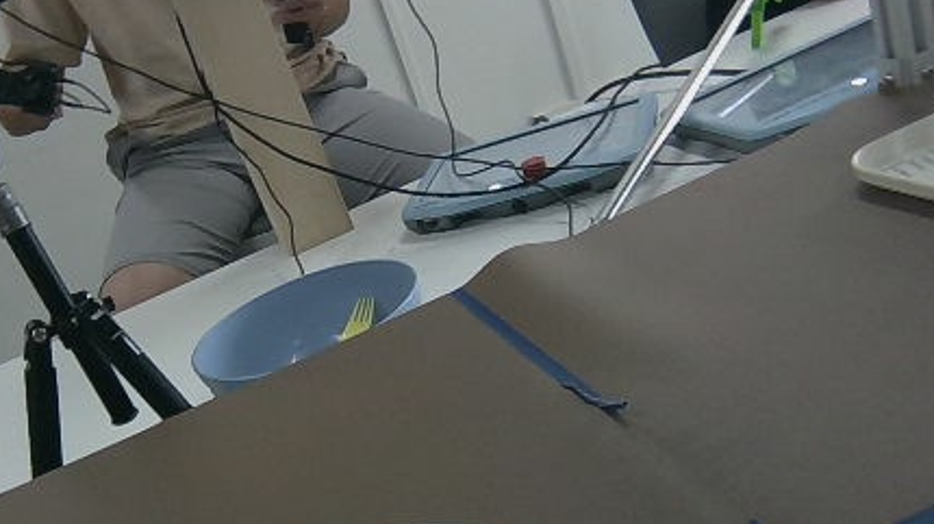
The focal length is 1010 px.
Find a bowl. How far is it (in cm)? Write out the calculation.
Position in the image: (294, 322)
Edges: (194, 368), (408, 268)
Size in the image = sqrt((408 - 194)^2 + (368 - 268)^2) = 236 px
Actual size ≈ 19.5 cm
Distance from the camera = focal length * actual size / size in the image = 1010 * 19.5 / 236 = 83.5 cm
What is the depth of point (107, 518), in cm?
61.7
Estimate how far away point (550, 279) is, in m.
0.69
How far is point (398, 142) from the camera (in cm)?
153.9
